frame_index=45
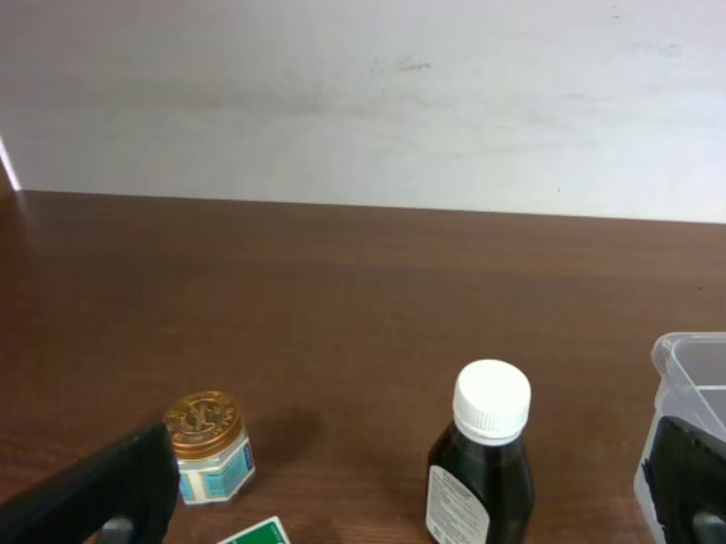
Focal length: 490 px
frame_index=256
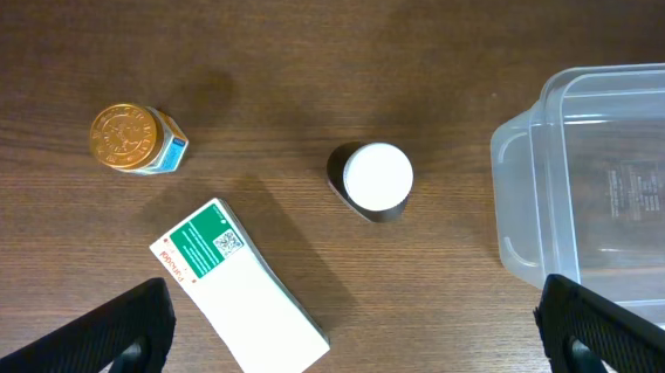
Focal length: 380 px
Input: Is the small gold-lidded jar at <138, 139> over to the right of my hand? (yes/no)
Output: No
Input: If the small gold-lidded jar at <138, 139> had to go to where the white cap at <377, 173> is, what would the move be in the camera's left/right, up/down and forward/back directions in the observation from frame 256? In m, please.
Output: 0.136 meters to the right, 0.018 meters down and 0.056 meters back
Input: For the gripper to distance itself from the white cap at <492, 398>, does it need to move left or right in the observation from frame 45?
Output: Left
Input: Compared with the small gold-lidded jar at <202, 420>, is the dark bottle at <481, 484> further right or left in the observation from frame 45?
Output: Right
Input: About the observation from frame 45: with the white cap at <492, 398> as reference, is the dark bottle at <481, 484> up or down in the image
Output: Down
